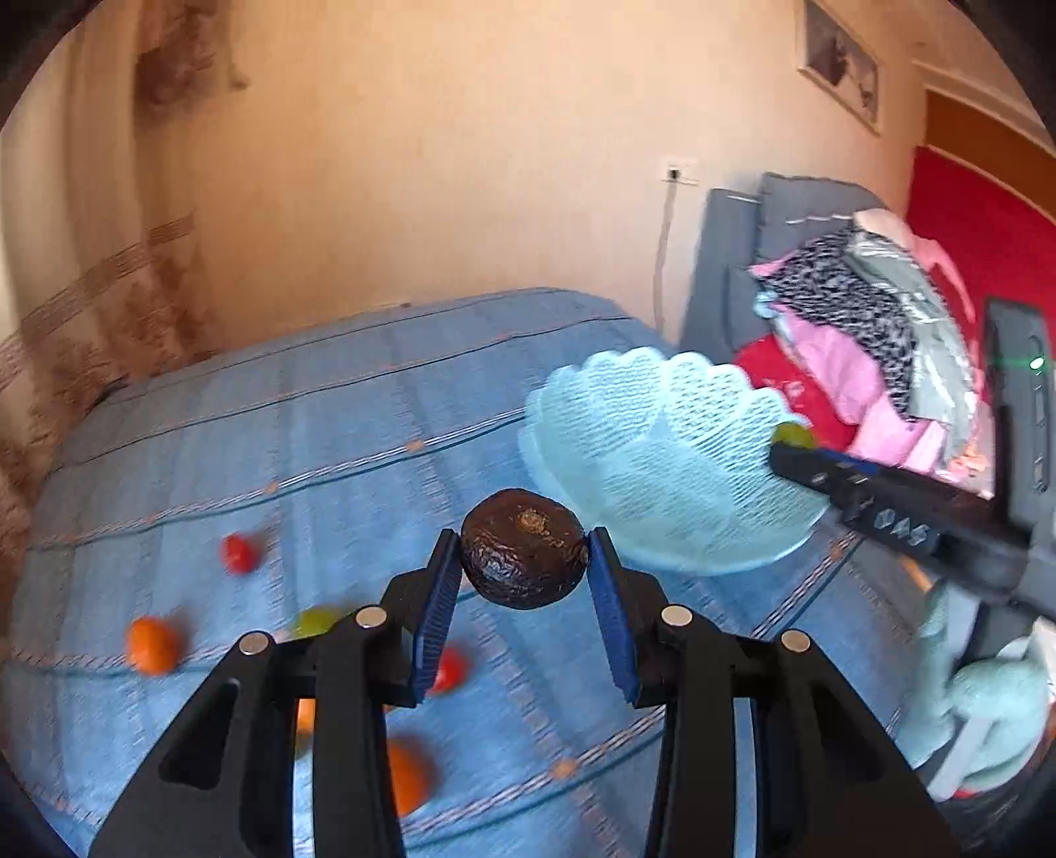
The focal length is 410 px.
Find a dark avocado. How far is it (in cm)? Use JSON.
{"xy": [526, 552], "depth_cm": 10.9}
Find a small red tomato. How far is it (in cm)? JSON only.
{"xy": [239, 555], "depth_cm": 21.2}
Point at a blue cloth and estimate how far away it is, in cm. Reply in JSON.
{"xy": [350, 439], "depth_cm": 32.8}
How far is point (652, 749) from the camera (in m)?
0.159
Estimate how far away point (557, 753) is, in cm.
16.1
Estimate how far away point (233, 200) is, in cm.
72.7
